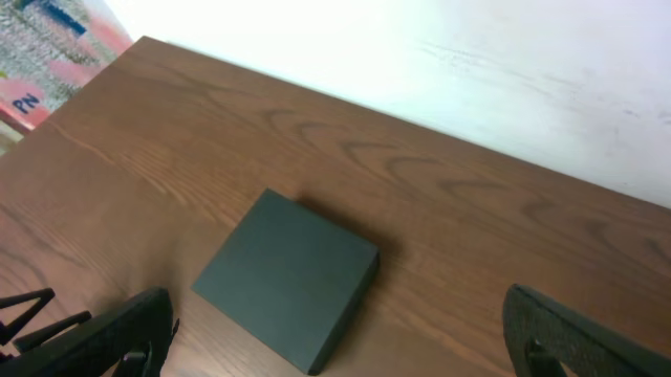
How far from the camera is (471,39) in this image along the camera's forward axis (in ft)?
1.644

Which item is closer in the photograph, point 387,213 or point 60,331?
point 60,331

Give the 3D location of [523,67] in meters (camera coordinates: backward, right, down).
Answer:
(-0.491, 0.279, -0.173)

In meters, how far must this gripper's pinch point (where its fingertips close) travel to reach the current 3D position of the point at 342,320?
0.383

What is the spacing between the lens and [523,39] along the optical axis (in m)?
0.462

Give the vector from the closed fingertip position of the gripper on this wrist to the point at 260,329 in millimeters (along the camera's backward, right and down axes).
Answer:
(-337, -91, 147)

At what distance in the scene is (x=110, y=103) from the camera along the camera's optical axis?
0.832 m

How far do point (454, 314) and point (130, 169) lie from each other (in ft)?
2.222

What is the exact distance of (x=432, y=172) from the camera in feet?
2.001

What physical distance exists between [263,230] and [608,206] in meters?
0.542

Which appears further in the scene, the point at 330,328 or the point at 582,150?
the point at 582,150

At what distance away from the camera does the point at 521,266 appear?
0.506 metres

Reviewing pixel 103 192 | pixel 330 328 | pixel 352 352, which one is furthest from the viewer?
pixel 103 192

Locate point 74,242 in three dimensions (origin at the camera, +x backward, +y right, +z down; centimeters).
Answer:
(-63.6, -48.6, 10.6)

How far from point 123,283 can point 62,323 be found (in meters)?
0.148

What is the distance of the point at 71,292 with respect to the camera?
584 millimetres

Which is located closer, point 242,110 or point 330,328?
point 330,328

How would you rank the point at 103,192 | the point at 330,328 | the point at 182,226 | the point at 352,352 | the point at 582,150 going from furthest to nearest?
the point at 103,192
the point at 182,226
the point at 582,150
the point at 352,352
the point at 330,328

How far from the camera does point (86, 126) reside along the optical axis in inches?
31.51

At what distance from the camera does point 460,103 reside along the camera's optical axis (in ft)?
1.950

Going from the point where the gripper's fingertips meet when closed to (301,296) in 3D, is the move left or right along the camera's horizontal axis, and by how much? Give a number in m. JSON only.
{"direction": "left", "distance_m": 0.040}

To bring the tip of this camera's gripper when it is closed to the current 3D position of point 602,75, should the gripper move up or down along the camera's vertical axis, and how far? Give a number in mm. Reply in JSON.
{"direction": "up", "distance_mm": 181}

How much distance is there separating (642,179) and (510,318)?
612 millimetres

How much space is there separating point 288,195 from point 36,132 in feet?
2.220

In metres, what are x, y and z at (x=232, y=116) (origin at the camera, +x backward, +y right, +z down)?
(-0.750, -0.220, -0.154)

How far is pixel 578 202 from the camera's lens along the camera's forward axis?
54.4cm

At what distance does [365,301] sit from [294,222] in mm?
160
